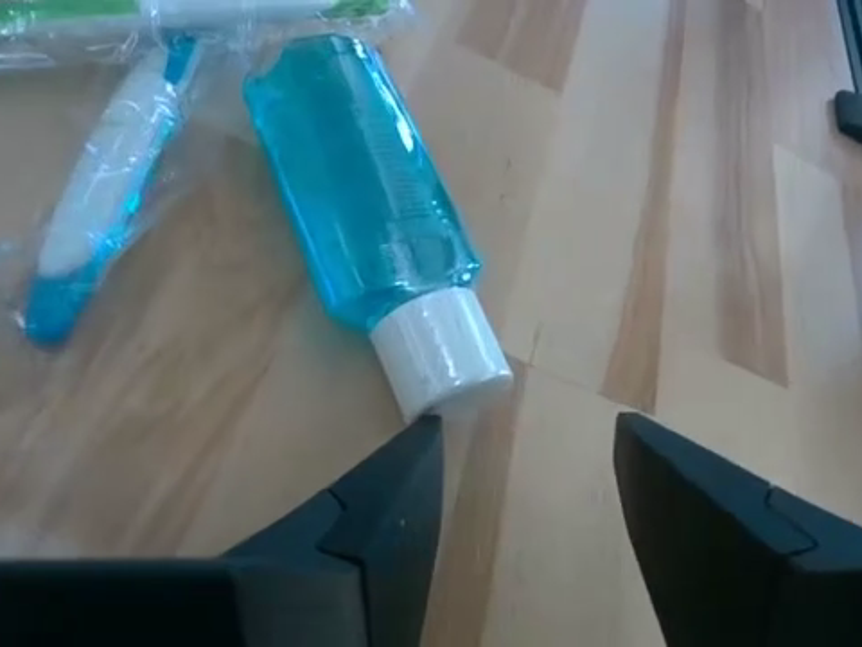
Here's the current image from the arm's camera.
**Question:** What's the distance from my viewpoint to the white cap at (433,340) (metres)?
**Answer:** I'd say 0.111m.

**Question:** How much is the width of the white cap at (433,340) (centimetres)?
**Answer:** I'd say 2.2cm.

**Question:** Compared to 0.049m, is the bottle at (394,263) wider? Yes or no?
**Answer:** no

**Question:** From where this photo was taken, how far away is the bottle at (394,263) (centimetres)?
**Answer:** The camera is 11.3cm from the bottle at (394,263).

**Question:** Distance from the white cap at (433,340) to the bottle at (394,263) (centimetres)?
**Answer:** The distance is about 1.7cm.

